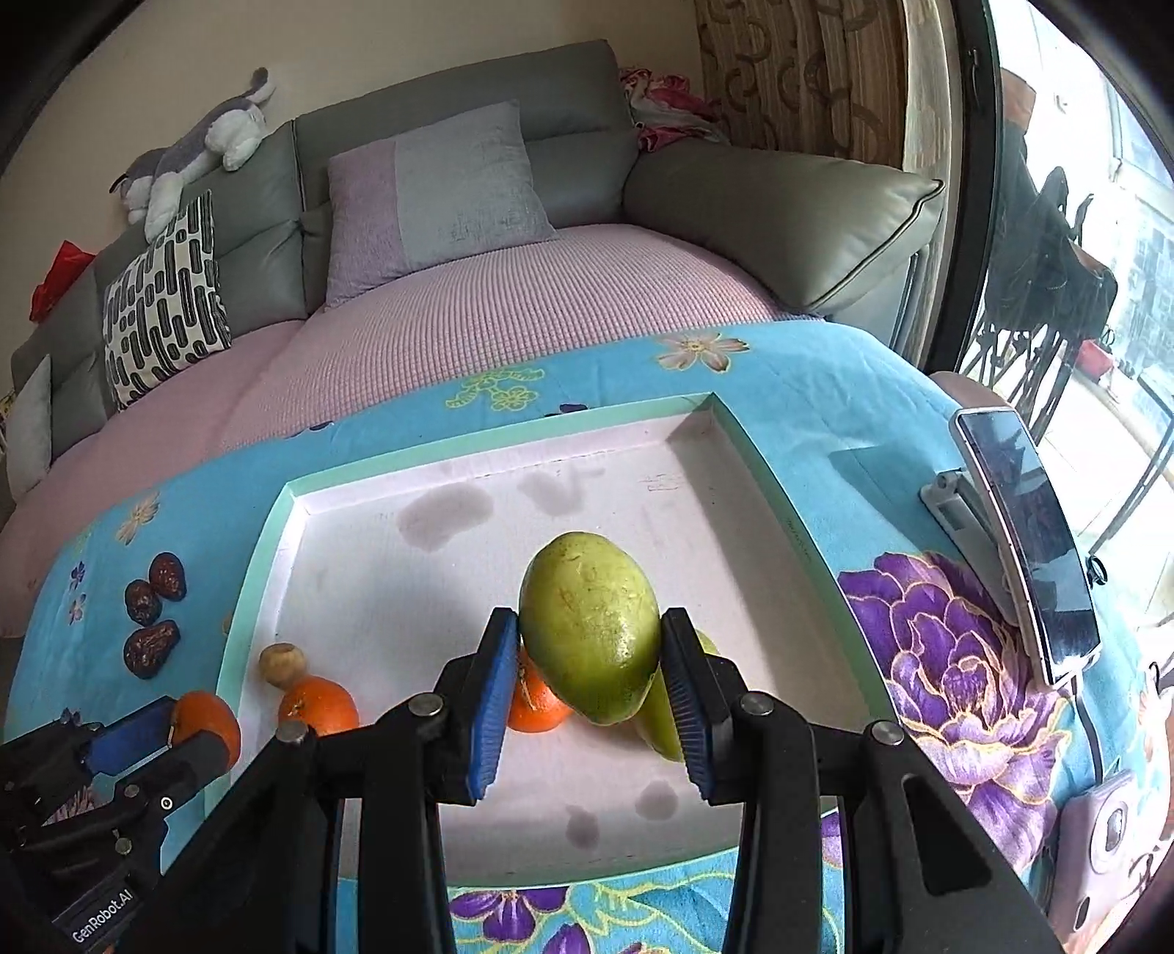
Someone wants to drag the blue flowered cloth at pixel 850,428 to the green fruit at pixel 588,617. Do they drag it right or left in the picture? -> Left
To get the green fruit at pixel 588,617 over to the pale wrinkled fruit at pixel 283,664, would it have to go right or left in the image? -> Left
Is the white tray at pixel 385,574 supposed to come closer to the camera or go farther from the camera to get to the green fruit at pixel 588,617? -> Closer
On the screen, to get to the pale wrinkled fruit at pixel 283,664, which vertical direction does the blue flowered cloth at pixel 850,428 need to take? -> Down
